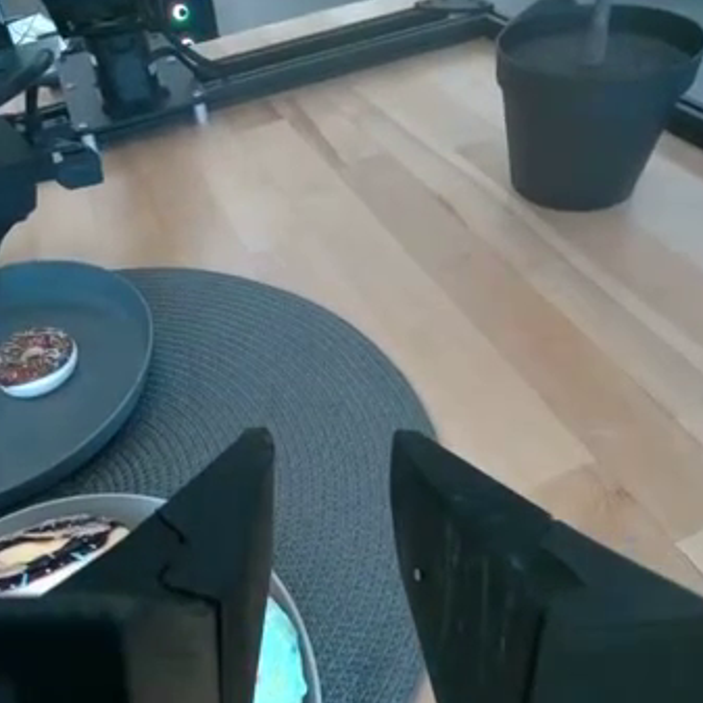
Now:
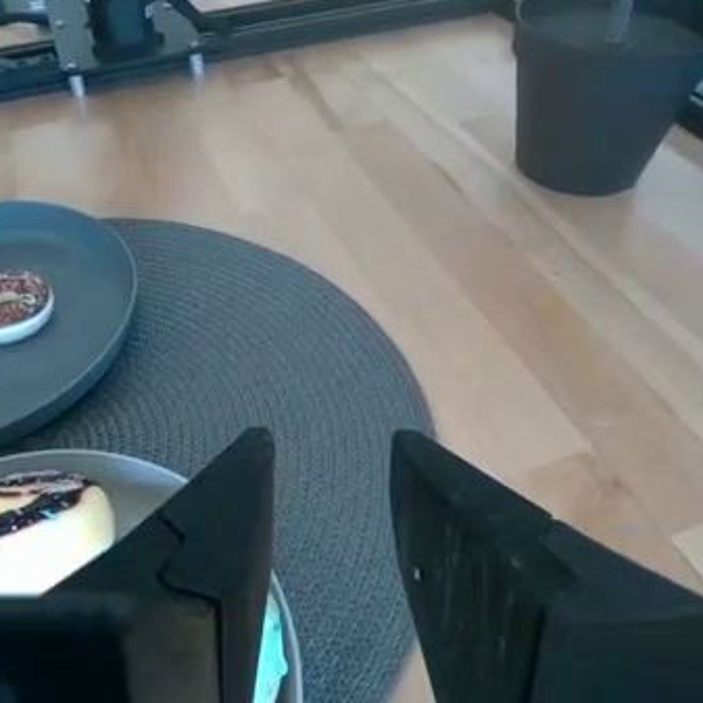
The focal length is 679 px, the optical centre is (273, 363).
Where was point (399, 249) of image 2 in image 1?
[401, 278]
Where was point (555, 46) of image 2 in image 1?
[536, 76]
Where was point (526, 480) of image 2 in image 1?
[533, 495]
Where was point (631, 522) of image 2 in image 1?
[636, 530]
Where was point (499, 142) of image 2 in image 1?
[494, 166]
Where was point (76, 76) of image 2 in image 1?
[87, 135]
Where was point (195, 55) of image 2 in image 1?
[198, 104]
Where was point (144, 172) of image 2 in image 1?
[157, 221]
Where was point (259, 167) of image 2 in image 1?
[265, 209]
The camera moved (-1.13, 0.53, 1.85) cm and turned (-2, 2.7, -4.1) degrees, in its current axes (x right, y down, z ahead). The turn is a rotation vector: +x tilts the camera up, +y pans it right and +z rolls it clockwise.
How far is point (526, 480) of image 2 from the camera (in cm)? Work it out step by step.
Match in image 1: (533, 495)
Lens distortion: small
Corrected for the turn = (533, 495) rotated by (2, -2.7, 4.1) degrees = (486, 485)
Shift in x = 486 - 526 = -40 px
Pixels from centre = 486 - 273 = 213 px
Depth = (focal length * move right - pixels from centre * move ahead) / shift = (679 * (-1.13) - 213 * 1.85) / (-40) = (-767.27 - 394.05) / (-40) = -1161.32 / (-40) = 29.0 cm
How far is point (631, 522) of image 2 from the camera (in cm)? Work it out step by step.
Match in image 1: (636, 530)
Lens distortion: small
Corrected for the turn = (636, 530) rotated by (2, -2.7, 4.1) degrees = (582, 525)
Shift in x = 582 - 631 = -49 px
Pixels from centre = 582 - 273 = 309 px
Depth = (focal length * move right - pixels from centre * move ahead) / shift = (679 * (-1.13) - 309 * 1.85) / (-49) = (-767.27 - 571.65) / (-49) = -1338.92 / (-49) = 27.3 cm
